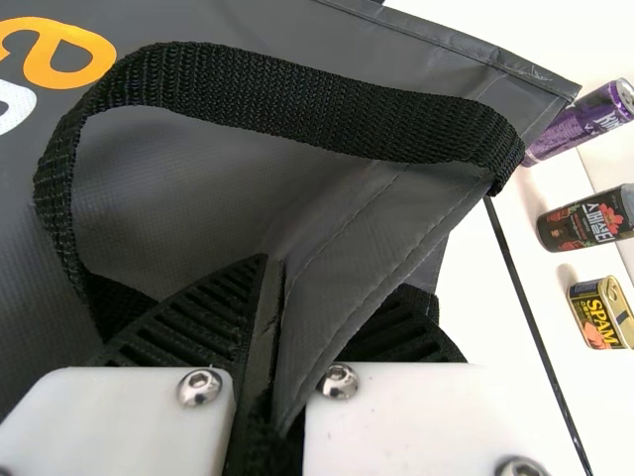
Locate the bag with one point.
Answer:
(367, 243)

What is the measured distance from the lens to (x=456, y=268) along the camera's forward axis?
465 mm

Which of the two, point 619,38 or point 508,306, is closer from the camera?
point 508,306

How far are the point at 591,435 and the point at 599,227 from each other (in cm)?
26.6

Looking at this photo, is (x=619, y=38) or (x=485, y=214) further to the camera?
(x=619, y=38)

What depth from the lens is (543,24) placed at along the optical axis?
1.784ft

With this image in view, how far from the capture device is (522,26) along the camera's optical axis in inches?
21.05

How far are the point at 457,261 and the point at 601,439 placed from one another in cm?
30.7

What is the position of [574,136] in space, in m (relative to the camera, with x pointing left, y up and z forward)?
(-0.355, 0.132, 0.528)

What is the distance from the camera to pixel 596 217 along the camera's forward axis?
48.1cm

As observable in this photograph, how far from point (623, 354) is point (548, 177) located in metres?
0.290

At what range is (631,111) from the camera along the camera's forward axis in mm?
471

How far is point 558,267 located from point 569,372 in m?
0.146

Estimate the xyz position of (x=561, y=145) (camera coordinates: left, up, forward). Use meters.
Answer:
(-0.350, 0.124, 0.549)

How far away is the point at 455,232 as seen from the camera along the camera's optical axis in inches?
18.90

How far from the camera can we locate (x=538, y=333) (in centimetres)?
50.0

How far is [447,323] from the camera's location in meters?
0.433

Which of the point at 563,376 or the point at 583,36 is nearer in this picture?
the point at 563,376
